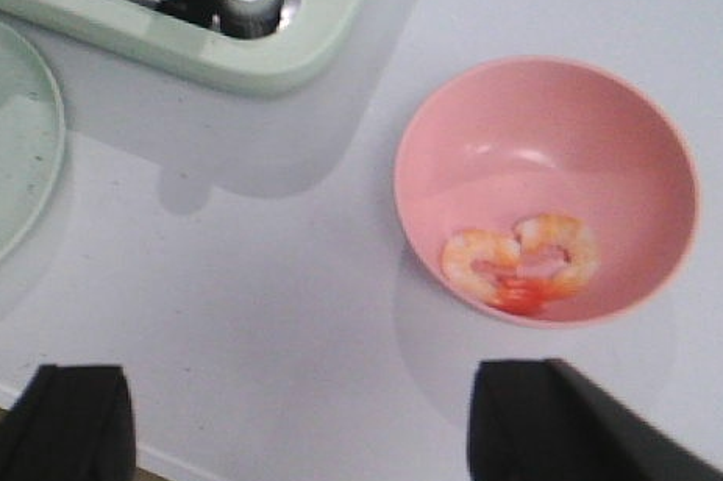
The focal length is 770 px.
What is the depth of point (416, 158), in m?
0.372
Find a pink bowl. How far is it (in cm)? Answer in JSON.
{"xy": [570, 136], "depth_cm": 39.1}
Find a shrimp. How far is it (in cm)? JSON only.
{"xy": [522, 264], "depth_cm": 38.1}
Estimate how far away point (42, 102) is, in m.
0.432
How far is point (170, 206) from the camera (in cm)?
41.3
